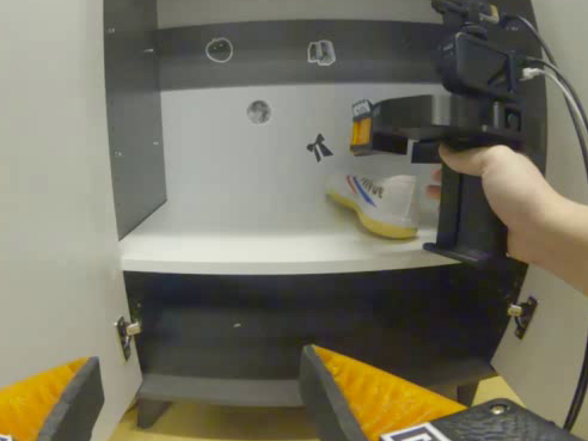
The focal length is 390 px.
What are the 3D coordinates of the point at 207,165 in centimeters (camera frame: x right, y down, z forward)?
(-14.6, -10.6, 63.0)

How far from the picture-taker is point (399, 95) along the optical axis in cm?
61.1

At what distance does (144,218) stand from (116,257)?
0.549 ft

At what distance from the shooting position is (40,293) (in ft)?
0.744

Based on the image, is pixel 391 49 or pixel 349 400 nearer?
pixel 349 400

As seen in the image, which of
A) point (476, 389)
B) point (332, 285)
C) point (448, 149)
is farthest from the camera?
point (332, 285)

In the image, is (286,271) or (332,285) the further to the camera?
(332,285)

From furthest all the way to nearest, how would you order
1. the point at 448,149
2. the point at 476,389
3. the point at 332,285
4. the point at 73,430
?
the point at 332,285 → the point at 476,389 → the point at 448,149 → the point at 73,430

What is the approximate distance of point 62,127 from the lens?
24.9 cm

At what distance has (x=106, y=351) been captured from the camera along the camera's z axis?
0.335 meters

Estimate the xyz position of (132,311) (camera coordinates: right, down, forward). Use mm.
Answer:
(-185, 129, 415)

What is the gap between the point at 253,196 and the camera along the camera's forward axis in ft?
2.145

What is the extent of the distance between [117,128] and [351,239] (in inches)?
12.53

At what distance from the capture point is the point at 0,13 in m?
0.148

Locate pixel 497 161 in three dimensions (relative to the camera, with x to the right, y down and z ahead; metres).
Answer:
(0.158, -0.043, 0.260)

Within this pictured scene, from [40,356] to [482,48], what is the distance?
1.450 feet

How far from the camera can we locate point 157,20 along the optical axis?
52.9 cm

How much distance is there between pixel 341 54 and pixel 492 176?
428 mm

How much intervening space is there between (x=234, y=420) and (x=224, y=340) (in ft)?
0.485

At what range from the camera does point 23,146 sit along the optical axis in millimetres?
200

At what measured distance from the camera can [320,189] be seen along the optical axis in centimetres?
65.6

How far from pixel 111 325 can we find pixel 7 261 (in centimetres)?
18.6

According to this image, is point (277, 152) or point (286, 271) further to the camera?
point (277, 152)
